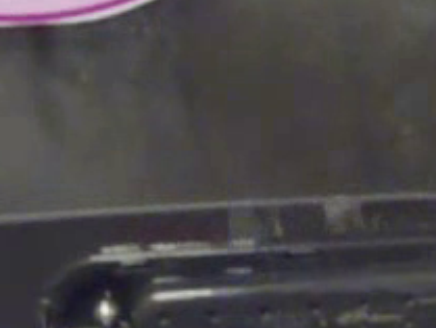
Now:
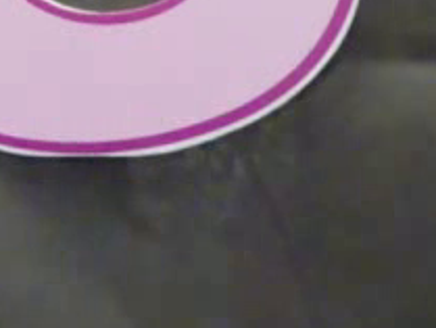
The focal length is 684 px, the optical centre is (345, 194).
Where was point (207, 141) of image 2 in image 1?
[126, 10]
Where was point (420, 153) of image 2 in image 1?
[273, 19]
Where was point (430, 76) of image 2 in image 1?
out of view
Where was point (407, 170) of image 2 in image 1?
[264, 30]
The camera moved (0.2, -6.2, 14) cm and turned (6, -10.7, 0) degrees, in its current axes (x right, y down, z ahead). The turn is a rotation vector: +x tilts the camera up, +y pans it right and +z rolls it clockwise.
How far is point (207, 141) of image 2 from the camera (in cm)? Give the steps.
Same point in image 1: (126, 10)
Lens distortion: too large to triangulate
Depth ≈ 27.9 cm
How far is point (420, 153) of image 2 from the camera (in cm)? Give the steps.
Same point in image 1: (273, 19)
Lens distortion: too large to triangulate
Depth ≈ 28.3 cm
